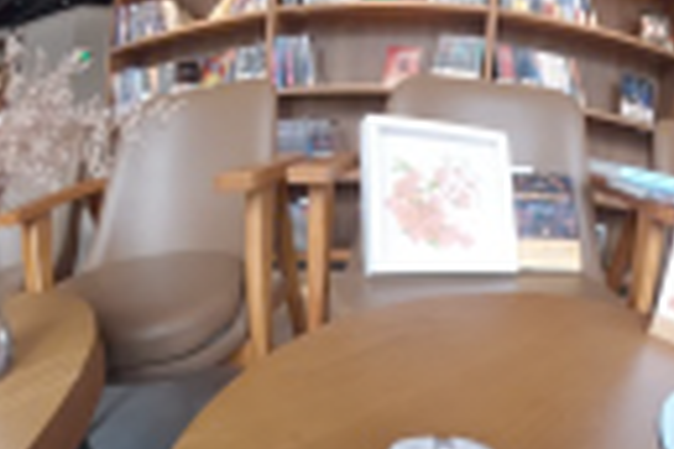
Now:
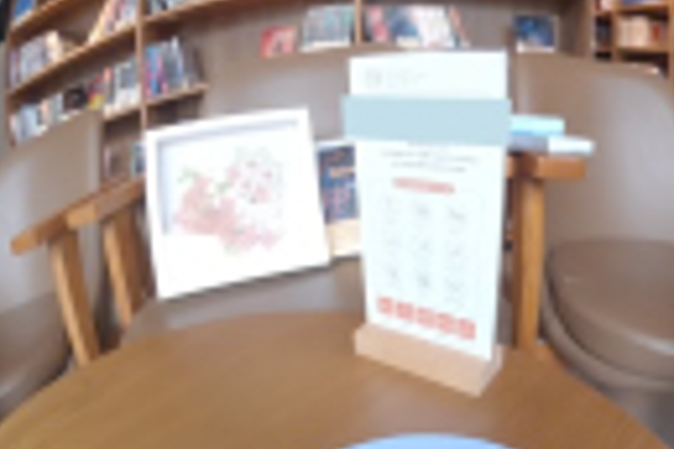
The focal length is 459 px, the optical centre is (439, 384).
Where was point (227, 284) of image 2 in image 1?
[429, 273]
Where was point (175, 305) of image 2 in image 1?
[381, 281]
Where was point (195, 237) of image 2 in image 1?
[405, 224]
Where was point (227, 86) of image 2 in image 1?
[415, 94]
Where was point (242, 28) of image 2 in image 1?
[369, 40]
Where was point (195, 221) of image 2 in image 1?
[406, 210]
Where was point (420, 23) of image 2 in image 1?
[542, 68]
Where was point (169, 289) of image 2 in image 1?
[379, 265]
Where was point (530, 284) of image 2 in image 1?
out of view
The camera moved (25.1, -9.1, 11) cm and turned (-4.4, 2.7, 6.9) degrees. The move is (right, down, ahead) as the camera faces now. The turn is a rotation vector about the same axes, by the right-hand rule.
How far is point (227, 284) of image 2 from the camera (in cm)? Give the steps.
In image 1: (429, 273)
Lens distortion: too large to triangulate
Depth by eye ≈ 65.1 cm
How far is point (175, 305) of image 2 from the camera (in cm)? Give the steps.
In image 1: (381, 281)
Lens distortion: too large to triangulate
Depth by eye ≈ 60.8 cm
